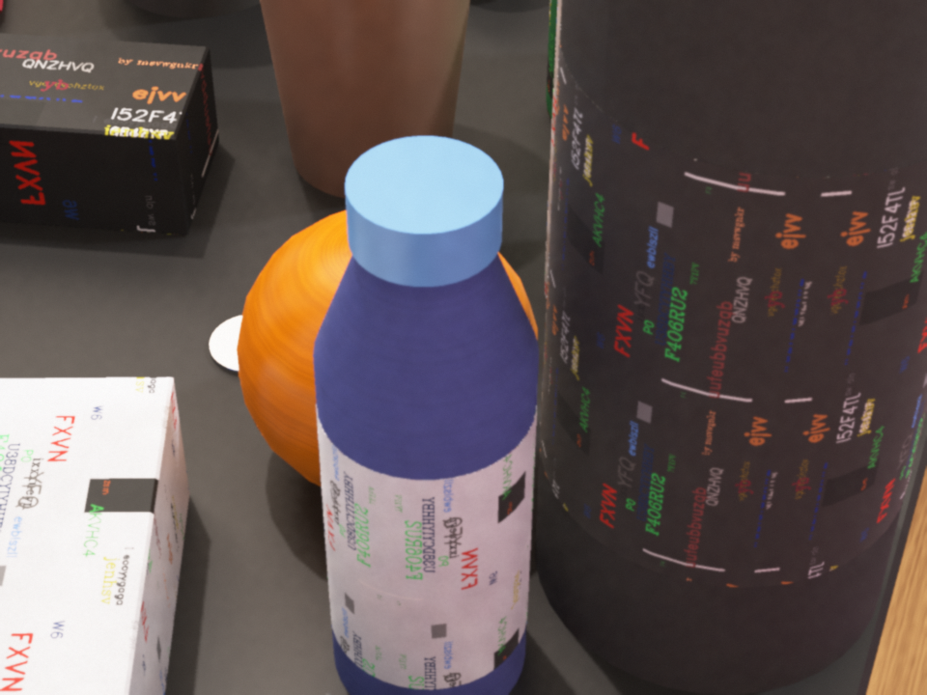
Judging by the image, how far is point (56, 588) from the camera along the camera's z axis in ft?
1.319

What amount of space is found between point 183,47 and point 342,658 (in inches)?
8.77

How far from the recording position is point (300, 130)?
562 millimetres

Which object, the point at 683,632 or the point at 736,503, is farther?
the point at 683,632

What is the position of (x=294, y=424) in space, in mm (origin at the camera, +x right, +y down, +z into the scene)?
(-41, 19, 443)

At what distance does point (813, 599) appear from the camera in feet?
1.366

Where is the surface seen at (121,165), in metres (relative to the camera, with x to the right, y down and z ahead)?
(-0.101, -0.054, 0.542)

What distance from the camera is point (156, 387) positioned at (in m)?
0.448

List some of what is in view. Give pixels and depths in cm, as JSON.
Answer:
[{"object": "bottle", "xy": [427, 430], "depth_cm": 36.0}]

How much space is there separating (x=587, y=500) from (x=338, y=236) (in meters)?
0.093

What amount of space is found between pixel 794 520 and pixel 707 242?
0.080m

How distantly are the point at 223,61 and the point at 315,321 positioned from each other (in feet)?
0.713

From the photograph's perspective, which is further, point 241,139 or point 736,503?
point 241,139

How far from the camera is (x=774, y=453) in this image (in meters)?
0.378

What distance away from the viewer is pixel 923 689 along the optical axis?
1.442 meters

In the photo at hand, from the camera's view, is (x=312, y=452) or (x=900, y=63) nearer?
(x=900, y=63)

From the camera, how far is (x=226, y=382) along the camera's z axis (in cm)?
51.2

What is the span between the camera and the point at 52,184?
1.804 ft
